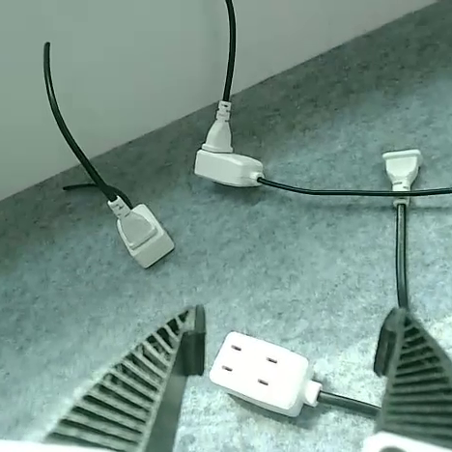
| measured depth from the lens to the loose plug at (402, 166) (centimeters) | 27.5 |
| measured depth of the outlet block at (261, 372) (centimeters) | 21.9 |
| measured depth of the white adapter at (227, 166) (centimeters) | 31.6 |
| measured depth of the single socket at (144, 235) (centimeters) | 31.2 |
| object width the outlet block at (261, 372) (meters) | 0.031 |
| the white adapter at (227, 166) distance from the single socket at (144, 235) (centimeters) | 7.8 |
